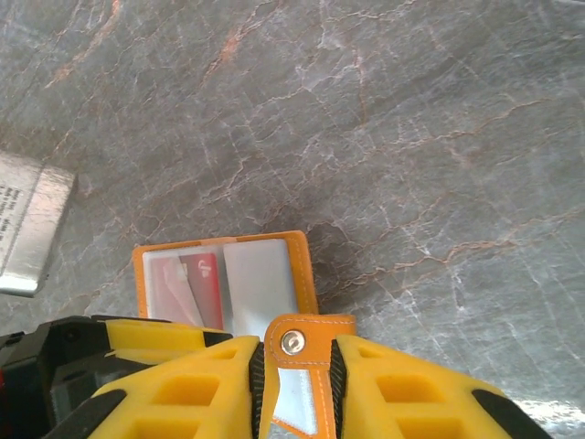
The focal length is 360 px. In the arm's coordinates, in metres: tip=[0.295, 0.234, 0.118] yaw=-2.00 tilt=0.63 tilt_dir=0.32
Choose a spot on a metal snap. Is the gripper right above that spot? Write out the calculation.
Metal snap: pixel (293, 340)
Spot straight below the gripper: (384, 283)
Gap right in the picture ≈ -0.025 m
Gap up in the picture ≈ -0.016 m
Picture right, in the arm's axes = (cos(yaw), sin(yaw)) = (cos(-2.00), sin(-2.00)) = (-0.416, -0.909)
Picture up, in the arm's axes = (-sin(yaw), cos(yaw)) = (0.909, -0.416)
Move = gap right × picture right + gap up × picture up = -0.025 × (-0.416, -0.909) + (-0.016) × (0.909, -0.416) = (-0.004, 0.029) m
Target = tip + move = (0.295, 0.234) + (-0.004, 0.029) = (0.291, 0.263) m
Length of the move = √((-0.004)² + 0.029²) = 0.029 m
Lined up (within 0.02 m)? 0.029 ≥ 0.02, so no
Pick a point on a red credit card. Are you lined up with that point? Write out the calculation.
Red credit card: pixel (199, 267)
Spot straight below the gripper: (384, 283)
Gap right in the picture ≈ -0.110 m
Gap up in the picture ≈ 0.002 m
Picture right, in the arm's axes = (cos(yaw), sin(yaw)) = (cos(-2.00), sin(-2.00)) = (-0.416, -0.909)
Picture up, in the arm's axes = (-sin(yaw), cos(yaw)) = (0.909, -0.416)
Move = gap right × picture right + gap up × picture up = -0.110 × (-0.416, -0.909) + 0.002 × (0.909, -0.416) = (0.048, 0.099) m
Target = tip + move = (0.295, 0.234) + (0.048, 0.099) = (0.343, 0.333) m
Length of the move = √(0.048² + 0.099²) = 0.110 m
Lined up (within 0.02 m)? 0.110 ≥ 0.02, so no
